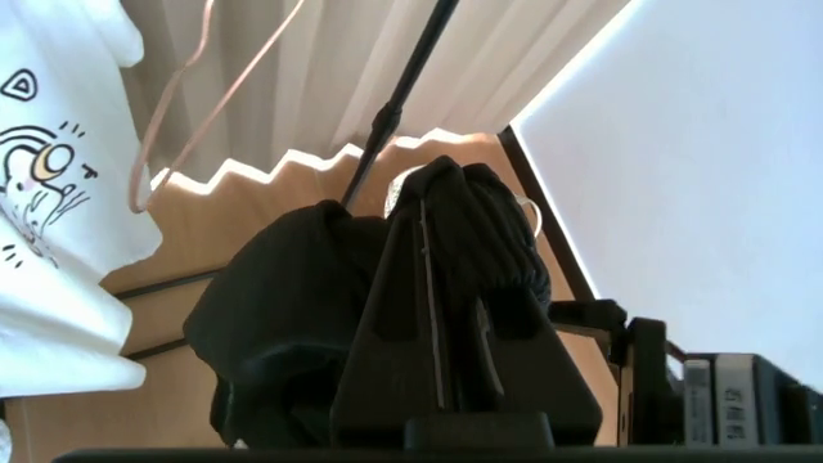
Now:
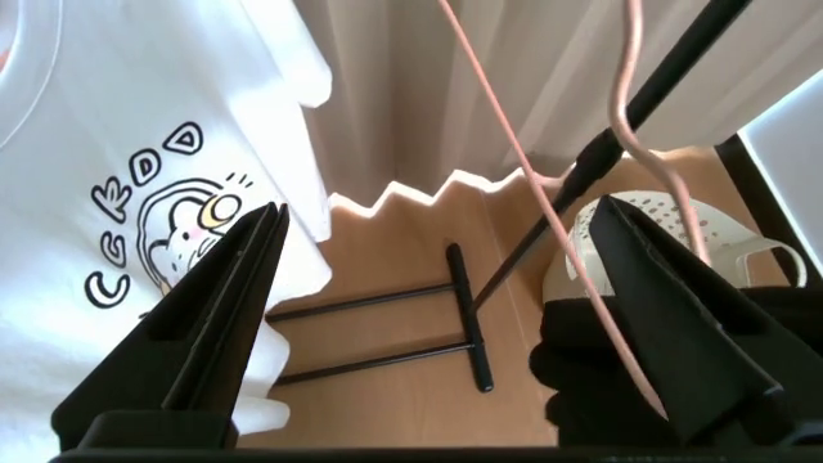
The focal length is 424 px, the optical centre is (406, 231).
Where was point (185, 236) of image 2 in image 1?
[19, 186]
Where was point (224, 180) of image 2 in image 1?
[57, 129]
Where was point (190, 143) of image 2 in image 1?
[26, 90]
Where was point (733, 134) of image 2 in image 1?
[507, 124]
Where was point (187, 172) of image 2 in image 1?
[22, 119]
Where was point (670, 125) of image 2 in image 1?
[464, 112]
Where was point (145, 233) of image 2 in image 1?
out of view
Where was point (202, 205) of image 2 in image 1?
[36, 154]
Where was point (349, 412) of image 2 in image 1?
[195, 382]
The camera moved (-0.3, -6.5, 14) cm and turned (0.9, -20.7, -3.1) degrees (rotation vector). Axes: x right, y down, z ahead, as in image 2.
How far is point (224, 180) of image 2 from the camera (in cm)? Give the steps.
In image 1: (57, 129)
Lens distortion: small
Corrected for the turn = (57, 129) rotated by (-0.9, 20.7, 3.1) degrees = (267, 142)
Parallax in x = 267 − 224 = 43 px
Pixels from centre = 267 − 406 = -139 px
Depth = (focal length × move right − pixels from centre × move ahead) / parallax = (424 × (-0.3) − (-139) × 14) / 43 = (-127.2 − (-1946)) / 43 = 1818.8 / 43 = 42.3 cm
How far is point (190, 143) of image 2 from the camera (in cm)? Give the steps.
In image 1: (26, 90)
Lens distortion: small
Corrected for the turn = (26, 90) rotated by (-0.9, 20.7, 3.1) degrees = (249, 112)
Parallax in x = 249 − 190 = 59 px
Pixels from centre = 249 − 406 = -157 px
Depth = (focal length × move right − pixels from centre × move ahead) / parallax = (424 × (-0.3) − (-157) × 14) / 59 = (-127.2 − (-2198)) / 59 = 2070.8 / 59 = 35.1 cm
